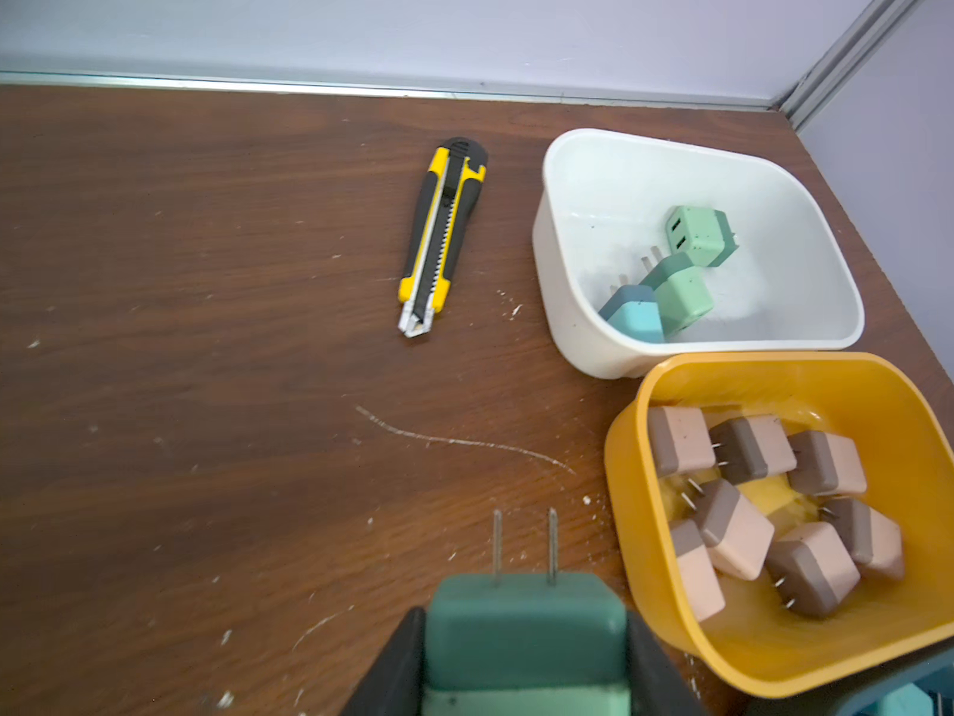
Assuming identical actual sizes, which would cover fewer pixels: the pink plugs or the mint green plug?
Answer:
The pink plugs
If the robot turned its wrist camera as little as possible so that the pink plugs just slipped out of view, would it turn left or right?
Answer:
Left
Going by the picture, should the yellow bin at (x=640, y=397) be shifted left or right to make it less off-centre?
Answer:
Left
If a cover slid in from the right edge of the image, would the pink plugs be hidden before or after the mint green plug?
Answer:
Before
